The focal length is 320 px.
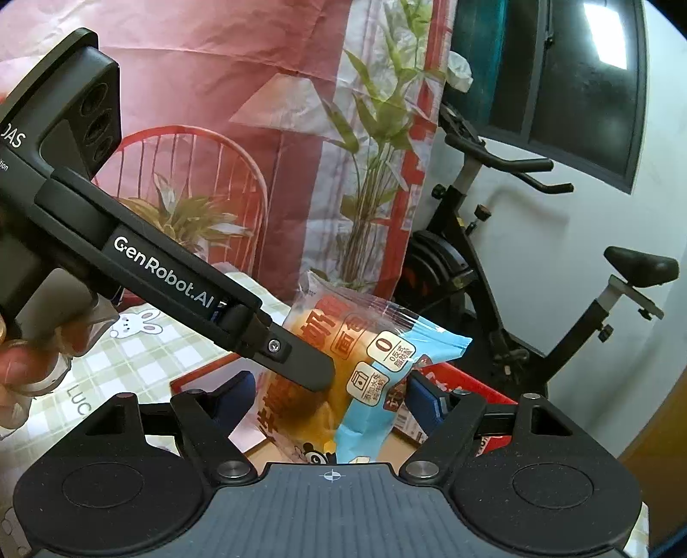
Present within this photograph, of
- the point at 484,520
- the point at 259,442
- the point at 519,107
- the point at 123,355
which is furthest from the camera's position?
the point at 519,107

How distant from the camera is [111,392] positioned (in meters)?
0.335

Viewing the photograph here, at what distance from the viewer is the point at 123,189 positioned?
45.1cm

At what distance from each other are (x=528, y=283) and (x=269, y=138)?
1.019 m

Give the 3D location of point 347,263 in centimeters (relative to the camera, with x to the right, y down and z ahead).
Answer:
(5.1, -10.4, 89.6)

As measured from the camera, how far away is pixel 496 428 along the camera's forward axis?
8.1 centimetres

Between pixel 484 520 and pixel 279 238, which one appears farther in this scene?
pixel 279 238

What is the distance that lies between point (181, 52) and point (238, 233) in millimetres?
393

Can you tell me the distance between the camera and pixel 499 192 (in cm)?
107.9

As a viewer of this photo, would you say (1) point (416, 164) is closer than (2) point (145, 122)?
No

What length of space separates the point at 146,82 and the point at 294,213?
0.438 metres

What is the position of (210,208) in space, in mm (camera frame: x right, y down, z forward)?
(-232, -179, 581)

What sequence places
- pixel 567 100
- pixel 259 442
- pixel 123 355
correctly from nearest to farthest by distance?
pixel 259 442
pixel 123 355
pixel 567 100

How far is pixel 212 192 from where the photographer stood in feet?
1.857

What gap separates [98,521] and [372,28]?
86.2 cm

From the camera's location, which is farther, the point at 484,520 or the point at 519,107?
the point at 519,107

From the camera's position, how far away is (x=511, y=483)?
0.149ft

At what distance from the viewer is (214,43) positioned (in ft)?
1.321

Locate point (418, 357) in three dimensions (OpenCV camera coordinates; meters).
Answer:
(0.037, 0.023, 0.128)

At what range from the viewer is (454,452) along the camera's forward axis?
0.062 metres

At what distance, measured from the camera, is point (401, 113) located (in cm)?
73.0

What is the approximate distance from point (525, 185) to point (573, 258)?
12.88 inches

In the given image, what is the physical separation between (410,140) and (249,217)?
50.4 centimetres
